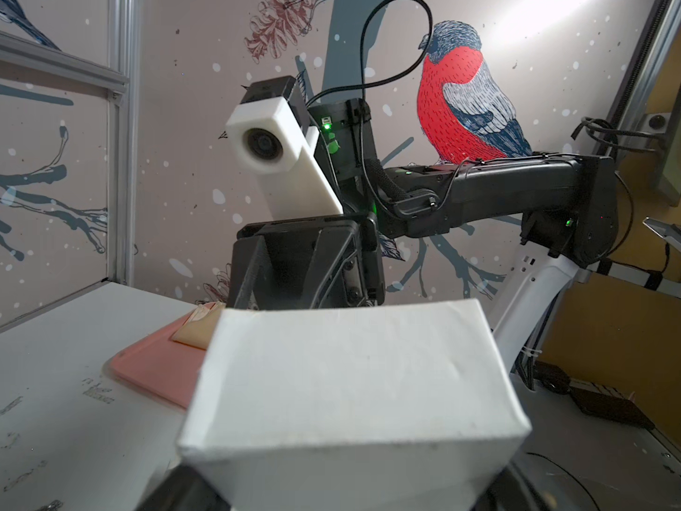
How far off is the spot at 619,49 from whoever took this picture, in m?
About 0.588 m.
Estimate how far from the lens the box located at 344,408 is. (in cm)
About 6.8 cm.
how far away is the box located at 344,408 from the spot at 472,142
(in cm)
About 69.3 cm.
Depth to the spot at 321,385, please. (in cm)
About 7.2 cm.
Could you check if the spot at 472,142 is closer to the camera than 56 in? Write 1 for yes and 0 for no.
1
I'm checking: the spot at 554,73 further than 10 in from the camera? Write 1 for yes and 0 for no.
1
